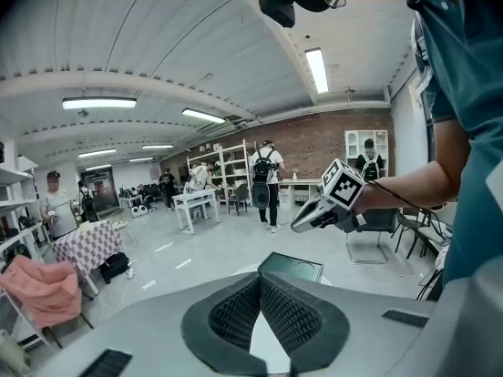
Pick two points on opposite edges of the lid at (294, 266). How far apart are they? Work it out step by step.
Real size ≈ 28.7 cm
Edge pixels: (261, 261), (322, 271)
Apparent size = √((322 − 261)² + (271 − 261)²) = 62 px
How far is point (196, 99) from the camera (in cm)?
246.0
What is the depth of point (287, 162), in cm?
441.9
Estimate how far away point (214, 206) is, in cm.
342.3
